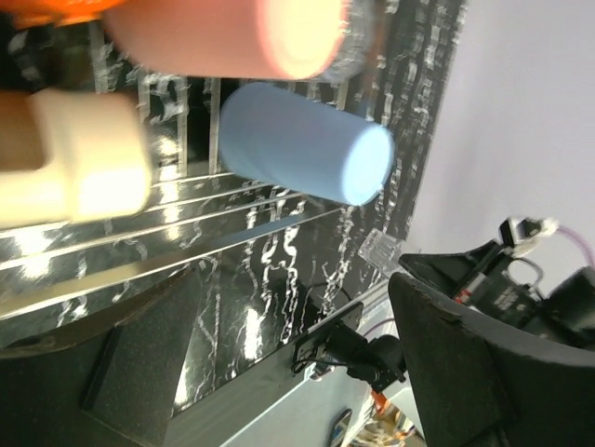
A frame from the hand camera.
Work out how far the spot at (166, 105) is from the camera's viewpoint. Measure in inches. The depth is 11.6 inches.
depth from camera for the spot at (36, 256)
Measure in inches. Maybe 10.4 inches.
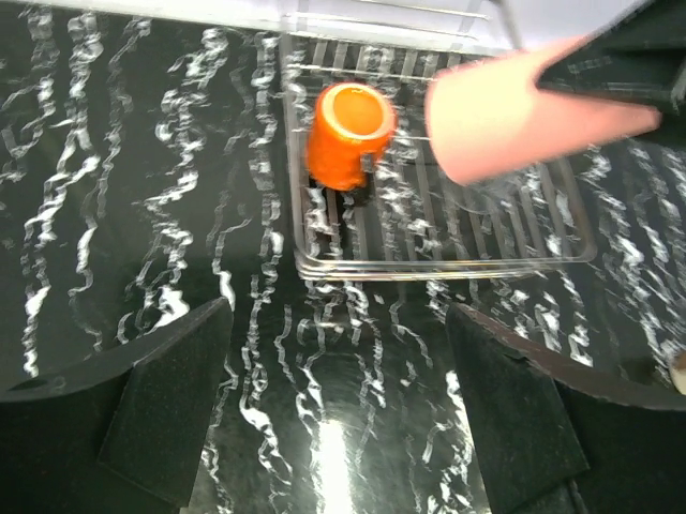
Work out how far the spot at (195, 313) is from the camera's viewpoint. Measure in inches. The depth is 5.0 inches.
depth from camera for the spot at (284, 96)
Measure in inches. Maybe 22.1 inches.
